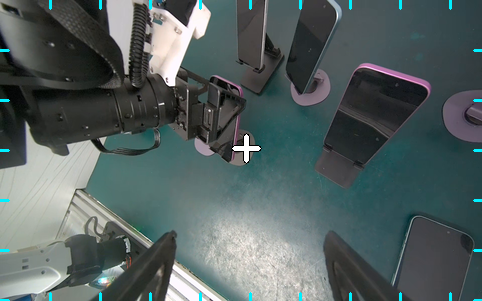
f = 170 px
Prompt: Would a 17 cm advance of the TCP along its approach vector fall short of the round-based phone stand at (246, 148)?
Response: Yes.

